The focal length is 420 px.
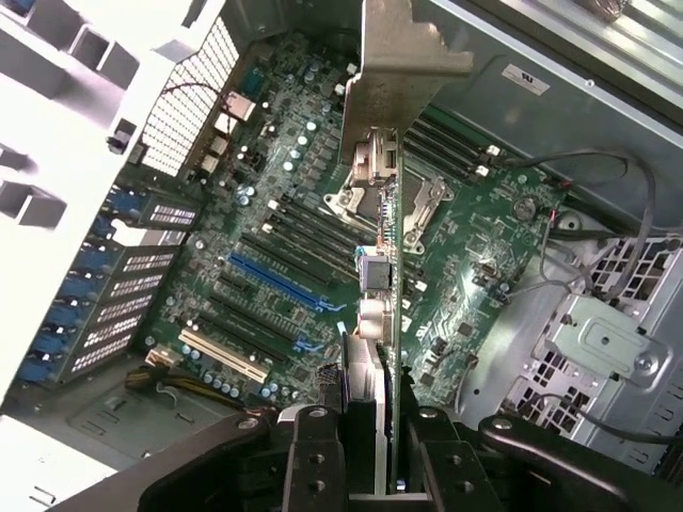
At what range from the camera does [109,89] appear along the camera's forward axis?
0.389 meters

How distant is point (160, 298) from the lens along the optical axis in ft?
1.259

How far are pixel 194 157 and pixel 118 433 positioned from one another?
0.712 feet

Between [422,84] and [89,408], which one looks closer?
[422,84]

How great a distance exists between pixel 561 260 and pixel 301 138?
0.893 ft

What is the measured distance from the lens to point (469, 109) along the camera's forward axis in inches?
14.02

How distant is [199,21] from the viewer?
0.798 feet

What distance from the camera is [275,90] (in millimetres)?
377

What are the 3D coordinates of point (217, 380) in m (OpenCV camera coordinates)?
(-0.112, 0.108, 0.382)

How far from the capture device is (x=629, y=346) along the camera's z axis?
314mm

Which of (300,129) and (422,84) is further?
(300,129)

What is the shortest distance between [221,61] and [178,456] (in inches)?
11.86

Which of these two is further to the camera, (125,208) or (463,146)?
(463,146)

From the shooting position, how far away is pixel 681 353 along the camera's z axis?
0.316 metres

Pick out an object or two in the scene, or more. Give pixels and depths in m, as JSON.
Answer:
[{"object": "silver bracket", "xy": [397, 75], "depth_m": 0.087}]

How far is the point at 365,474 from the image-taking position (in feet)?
0.370

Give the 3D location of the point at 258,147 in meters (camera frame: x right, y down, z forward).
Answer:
(-0.074, -0.102, 0.378)

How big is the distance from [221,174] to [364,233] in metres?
0.139
